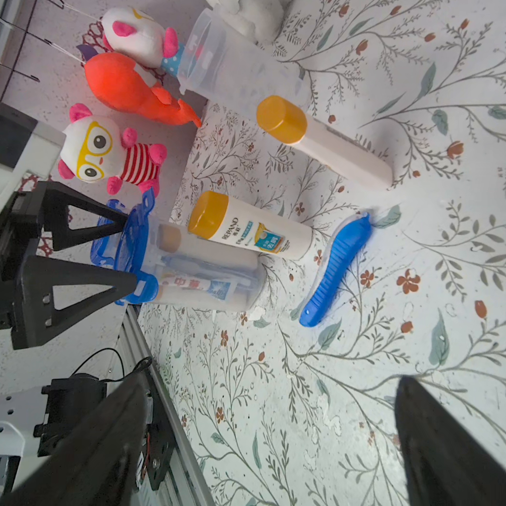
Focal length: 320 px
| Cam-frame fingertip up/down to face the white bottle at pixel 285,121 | Up. |
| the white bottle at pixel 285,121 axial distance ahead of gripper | 14 cm. |
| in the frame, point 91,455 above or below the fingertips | Below. |
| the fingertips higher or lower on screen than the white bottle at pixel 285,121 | Lower. |
